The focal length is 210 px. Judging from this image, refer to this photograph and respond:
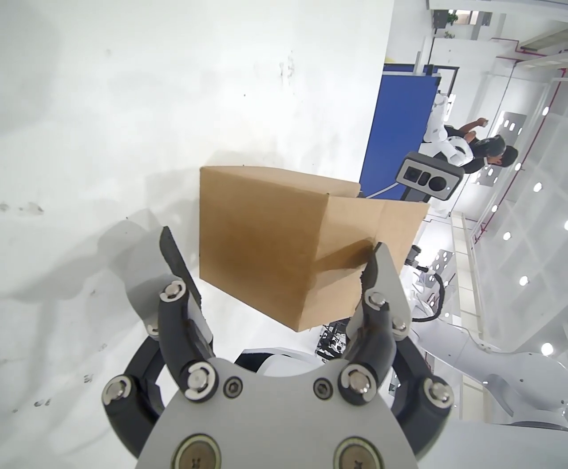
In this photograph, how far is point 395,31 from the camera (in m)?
2.834

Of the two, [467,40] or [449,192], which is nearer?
[449,192]

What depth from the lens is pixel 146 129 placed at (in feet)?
0.307

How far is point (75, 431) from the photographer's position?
0.102 metres

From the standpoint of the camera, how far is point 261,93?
15.0 cm

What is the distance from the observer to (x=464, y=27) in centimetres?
419.7

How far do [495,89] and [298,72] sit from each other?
24.688 feet

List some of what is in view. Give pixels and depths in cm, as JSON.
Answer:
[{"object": "carton", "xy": [261, 249], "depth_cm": 11.1}]

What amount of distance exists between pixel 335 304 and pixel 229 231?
0.249 feet

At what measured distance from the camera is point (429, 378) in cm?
7.0

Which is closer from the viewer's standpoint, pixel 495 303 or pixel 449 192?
pixel 449 192

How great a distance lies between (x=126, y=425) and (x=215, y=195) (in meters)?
0.103

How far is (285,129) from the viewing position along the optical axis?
0.635ft

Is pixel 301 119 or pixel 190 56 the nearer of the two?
pixel 190 56

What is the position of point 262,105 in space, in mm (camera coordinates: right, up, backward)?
(-10, 102, -156)

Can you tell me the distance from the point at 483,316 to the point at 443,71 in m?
5.779

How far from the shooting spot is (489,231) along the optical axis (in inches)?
221.70

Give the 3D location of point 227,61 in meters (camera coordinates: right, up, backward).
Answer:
(-0.028, 0.104, -0.118)
